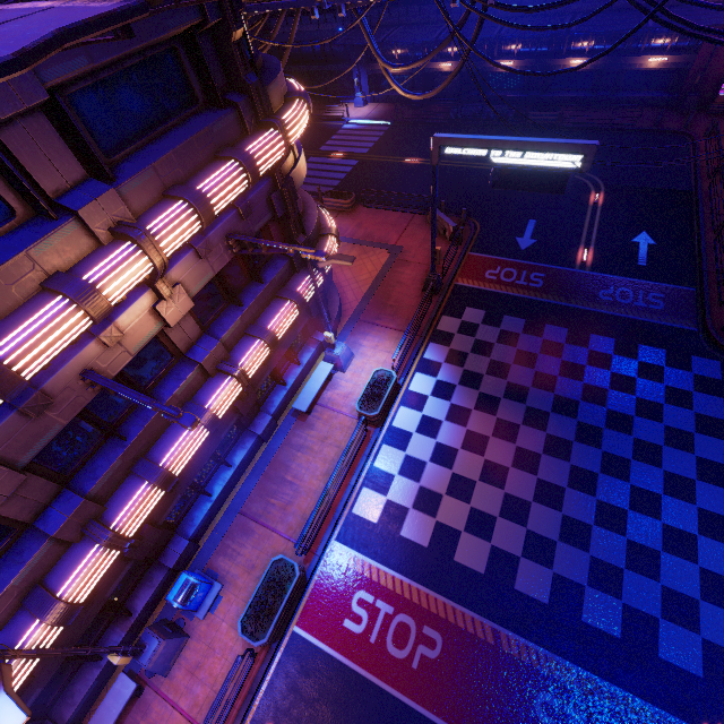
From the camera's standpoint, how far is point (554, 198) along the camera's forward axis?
2230 centimetres

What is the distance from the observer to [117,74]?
24.2 ft

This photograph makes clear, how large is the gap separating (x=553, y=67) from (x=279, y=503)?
3624cm

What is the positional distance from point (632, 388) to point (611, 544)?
6183mm

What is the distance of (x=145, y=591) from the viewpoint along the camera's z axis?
11.3 meters

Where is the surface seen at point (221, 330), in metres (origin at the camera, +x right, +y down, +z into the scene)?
(-4.33, -0.96, 11.14)

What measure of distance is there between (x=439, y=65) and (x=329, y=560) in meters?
37.7

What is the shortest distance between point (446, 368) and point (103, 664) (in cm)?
1499

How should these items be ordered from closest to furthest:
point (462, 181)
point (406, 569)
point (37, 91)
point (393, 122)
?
1. point (37, 91)
2. point (406, 569)
3. point (462, 181)
4. point (393, 122)

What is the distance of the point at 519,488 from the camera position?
492 inches

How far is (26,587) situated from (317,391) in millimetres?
9683

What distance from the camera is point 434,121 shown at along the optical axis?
30969 millimetres

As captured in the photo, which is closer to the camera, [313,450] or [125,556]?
[125,556]

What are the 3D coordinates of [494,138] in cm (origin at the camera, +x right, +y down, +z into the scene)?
(450, -756, 1225)

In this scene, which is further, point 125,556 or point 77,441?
point 125,556

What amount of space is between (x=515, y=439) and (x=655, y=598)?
18.6 feet

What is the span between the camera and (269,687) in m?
10.2

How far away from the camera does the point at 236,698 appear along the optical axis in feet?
33.0

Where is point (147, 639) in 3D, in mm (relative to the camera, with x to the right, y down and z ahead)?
(-6084, 7882, 10273)

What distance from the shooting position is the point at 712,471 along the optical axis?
1199 centimetres

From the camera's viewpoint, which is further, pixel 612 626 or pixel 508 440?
pixel 508 440

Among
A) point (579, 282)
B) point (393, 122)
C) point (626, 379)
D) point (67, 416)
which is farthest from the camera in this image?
point (393, 122)

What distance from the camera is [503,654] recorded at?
9977mm
